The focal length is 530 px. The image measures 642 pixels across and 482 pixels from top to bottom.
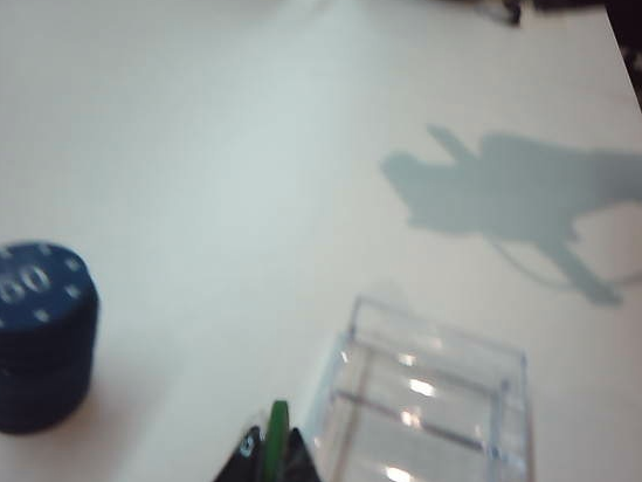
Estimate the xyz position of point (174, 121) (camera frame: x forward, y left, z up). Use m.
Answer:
(0.363, 0.100, 0.082)

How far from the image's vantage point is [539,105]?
0.487 meters

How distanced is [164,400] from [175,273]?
2.74 inches

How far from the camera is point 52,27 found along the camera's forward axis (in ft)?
1.433

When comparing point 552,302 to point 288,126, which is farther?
point 288,126

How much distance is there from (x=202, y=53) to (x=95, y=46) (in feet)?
0.274

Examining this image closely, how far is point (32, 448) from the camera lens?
18.9cm

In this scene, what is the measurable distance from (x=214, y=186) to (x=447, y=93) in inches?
10.09

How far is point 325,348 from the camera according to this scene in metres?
0.243

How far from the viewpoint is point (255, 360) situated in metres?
0.231

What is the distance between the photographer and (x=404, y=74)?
0.490 m

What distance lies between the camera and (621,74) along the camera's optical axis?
1.932 feet

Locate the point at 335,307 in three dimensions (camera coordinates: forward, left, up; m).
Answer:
(0.262, -0.007, -0.033)

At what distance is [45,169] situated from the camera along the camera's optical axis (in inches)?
11.89

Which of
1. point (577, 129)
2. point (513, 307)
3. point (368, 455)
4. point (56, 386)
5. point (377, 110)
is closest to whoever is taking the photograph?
point (56, 386)

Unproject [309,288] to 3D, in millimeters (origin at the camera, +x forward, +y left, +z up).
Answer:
(268, 6, -24)

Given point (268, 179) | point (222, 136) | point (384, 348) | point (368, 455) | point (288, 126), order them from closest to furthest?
point (368, 455)
point (384, 348)
point (268, 179)
point (222, 136)
point (288, 126)

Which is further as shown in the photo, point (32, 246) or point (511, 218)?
point (511, 218)

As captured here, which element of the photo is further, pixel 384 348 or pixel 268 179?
pixel 268 179

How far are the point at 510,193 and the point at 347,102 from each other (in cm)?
14.9

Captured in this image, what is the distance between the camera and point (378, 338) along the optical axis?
0.828 feet

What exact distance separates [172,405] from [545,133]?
0.374 metres

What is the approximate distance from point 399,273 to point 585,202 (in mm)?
173
